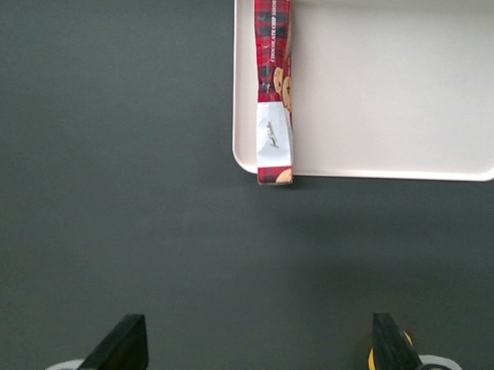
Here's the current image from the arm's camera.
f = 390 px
I need the distance from the fingertips to the tray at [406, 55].
a) 41.9 cm
b) 73.2 cm
c) 24.0 cm
d) 13.8 cm
Answer: a
